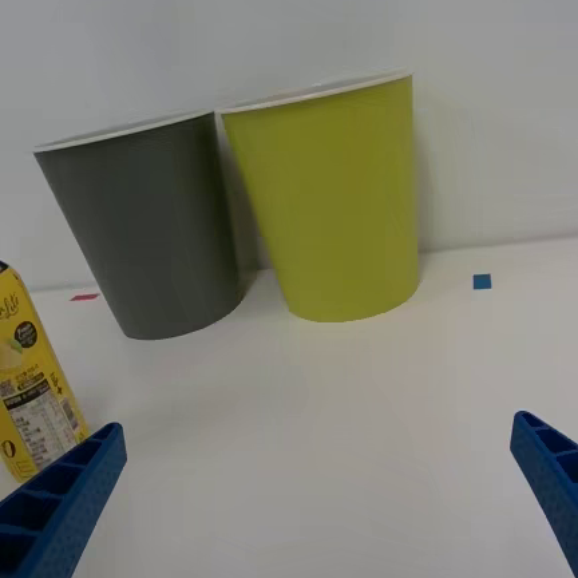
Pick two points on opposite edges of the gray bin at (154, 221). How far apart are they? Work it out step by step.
Real span ≈ 16.4 cm
Edge pixels: (80, 246), (228, 213)
Apparent span = √((228 - 80)² + (246 - 213)²) = 152 px
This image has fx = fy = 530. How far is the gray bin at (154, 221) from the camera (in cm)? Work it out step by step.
Distance = focal length × real span / apparent span = 530 × 16.4 / 152 = 57.2 cm
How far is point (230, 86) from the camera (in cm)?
65.0
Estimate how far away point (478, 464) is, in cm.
34.3
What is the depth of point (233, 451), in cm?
40.1
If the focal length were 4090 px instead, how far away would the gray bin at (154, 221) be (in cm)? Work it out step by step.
Distance = focal length × real span / apparent span = 4090 × 16.4 / 152 = 441.3 cm
